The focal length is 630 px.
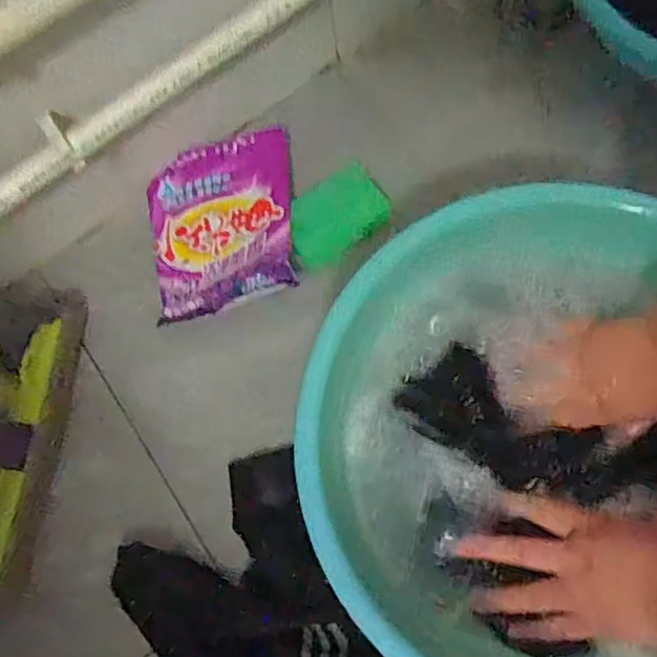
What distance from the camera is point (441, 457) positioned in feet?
1.68

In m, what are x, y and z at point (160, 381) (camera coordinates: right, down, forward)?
(-0.172, 0.054, 0.648)

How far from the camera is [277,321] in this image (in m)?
0.67

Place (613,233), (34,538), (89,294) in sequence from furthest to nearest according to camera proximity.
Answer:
(89,294)
(34,538)
(613,233)

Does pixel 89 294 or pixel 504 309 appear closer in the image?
pixel 504 309

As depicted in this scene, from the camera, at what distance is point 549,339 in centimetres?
52.2

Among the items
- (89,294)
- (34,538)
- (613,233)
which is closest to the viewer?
(613,233)

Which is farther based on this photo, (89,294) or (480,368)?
(89,294)

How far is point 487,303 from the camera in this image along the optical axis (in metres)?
0.53

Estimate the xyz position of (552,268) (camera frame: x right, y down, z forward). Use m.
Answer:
(0.182, -0.049, 0.514)

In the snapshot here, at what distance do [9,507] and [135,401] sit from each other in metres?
0.15

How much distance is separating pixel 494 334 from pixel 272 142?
31.8 centimetres

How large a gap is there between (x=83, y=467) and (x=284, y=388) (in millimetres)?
210

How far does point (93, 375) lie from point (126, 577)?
197 mm

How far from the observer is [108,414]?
2.068 ft

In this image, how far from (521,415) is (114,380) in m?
0.40

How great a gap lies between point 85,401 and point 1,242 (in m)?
0.18

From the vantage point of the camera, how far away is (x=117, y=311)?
669mm

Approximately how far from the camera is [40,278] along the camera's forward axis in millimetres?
642

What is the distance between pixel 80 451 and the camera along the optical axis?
617 mm

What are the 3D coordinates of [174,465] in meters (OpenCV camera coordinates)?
(-0.149, 0.133, 0.613)

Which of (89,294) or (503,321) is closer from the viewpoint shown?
(503,321)

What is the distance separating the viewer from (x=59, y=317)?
0.64 m
